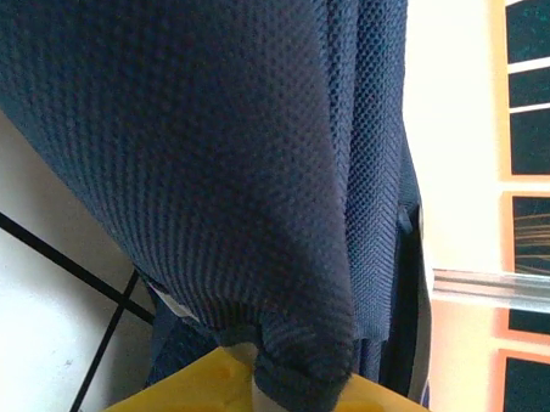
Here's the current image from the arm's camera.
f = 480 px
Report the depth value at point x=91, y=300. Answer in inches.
Looks like 6.8 in.
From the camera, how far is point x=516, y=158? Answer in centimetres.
Around 54.0 cm.
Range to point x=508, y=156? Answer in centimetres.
Point x=508, y=156 sits about 54.1 cm away.
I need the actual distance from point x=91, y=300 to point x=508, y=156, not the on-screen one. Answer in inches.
Around 19.6 in.
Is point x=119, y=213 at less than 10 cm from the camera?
yes
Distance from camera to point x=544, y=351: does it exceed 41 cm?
yes
